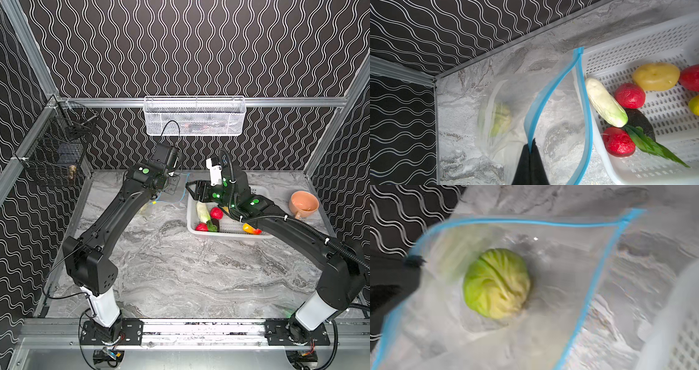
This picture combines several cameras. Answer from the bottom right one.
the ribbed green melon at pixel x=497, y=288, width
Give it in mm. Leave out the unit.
93
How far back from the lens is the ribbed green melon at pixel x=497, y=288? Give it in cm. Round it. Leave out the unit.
41
